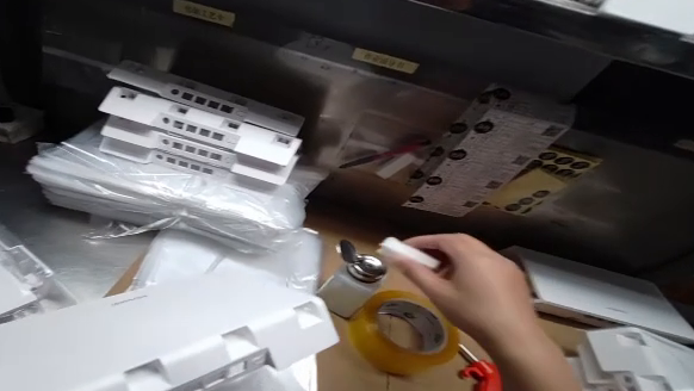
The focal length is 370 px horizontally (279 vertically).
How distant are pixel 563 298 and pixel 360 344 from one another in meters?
0.321

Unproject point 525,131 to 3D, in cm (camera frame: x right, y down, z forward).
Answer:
(19.4, -9.4, 49.5)

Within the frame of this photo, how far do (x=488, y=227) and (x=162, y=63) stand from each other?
0.604 meters

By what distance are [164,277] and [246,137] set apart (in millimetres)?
235

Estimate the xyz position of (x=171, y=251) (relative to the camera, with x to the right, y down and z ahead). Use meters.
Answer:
(-0.219, 0.092, 0.428)

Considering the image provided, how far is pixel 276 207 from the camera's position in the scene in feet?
1.414

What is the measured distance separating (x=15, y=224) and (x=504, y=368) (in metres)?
0.556

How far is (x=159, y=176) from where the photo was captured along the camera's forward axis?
0.398m

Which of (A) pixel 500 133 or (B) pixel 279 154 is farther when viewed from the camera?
(A) pixel 500 133

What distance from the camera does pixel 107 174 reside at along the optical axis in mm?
381

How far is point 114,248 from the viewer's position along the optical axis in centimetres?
41.0

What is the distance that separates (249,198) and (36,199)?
0.310m

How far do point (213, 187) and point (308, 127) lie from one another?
0.874 ft

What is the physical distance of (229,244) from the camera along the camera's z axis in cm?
44.2

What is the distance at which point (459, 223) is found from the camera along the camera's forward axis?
0.650m

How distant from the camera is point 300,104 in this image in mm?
596

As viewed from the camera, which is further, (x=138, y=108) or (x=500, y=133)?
(x=500, y=133)

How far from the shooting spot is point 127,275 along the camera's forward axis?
0.381 metres

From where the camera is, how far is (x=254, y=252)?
0.456 m

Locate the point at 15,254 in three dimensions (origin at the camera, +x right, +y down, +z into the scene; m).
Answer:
(-0.344, 0.079, 0.318)
